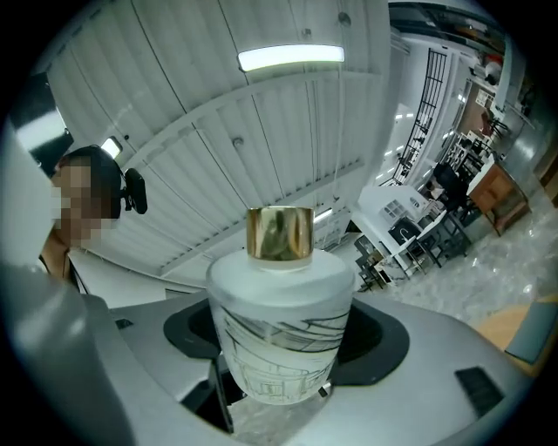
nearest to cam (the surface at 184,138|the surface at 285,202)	the surface at 184,138
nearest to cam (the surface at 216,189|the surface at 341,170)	the surface at 216,189
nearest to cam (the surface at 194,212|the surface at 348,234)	the surface at 194,212
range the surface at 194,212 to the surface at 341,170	298 cm
